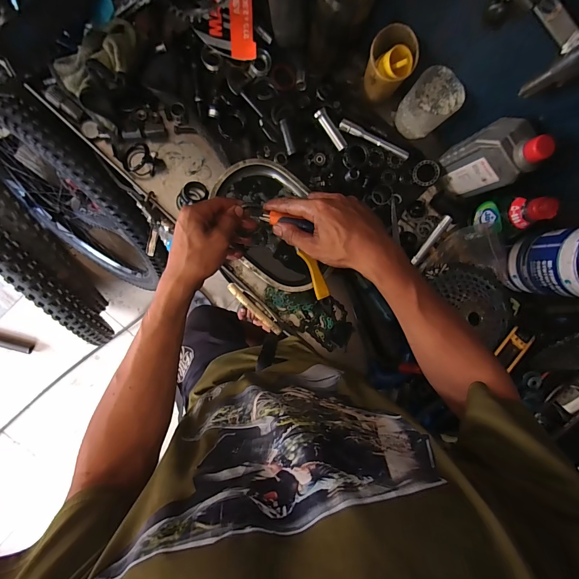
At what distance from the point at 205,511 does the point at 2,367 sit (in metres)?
1.490

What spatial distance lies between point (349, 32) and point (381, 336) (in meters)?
0.451

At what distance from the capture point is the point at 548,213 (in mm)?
421

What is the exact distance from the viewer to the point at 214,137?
19.86 inches

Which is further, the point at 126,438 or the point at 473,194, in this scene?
the point at 473,194

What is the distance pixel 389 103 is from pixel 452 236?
24.5 centimetres

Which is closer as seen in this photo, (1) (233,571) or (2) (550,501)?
(1) (233,571)

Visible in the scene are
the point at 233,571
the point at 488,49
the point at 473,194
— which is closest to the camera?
the point at 233,571

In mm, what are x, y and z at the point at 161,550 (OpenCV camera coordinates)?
(-77, 157, 193)

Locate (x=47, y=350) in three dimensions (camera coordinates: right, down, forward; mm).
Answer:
(-957, 243, 1291)

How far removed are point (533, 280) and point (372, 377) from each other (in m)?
0.291

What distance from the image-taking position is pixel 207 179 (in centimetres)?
51.8

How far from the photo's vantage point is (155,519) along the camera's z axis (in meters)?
0.218

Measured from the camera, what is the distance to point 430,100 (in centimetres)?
51.8

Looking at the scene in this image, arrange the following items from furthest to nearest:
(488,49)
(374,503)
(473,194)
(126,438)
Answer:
(473,194), (488,49), (126,438), (374,503)

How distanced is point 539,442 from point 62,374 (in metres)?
1.556

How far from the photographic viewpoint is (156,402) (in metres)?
0.369

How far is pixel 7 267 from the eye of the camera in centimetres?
66.2

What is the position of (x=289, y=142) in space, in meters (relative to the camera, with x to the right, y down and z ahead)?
(0.001, -0.230, 0.507)

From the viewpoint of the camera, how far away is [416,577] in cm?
16.2

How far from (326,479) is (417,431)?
0.357 ft

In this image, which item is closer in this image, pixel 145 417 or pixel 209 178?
pixel 145 417

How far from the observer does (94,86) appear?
1.474 feet
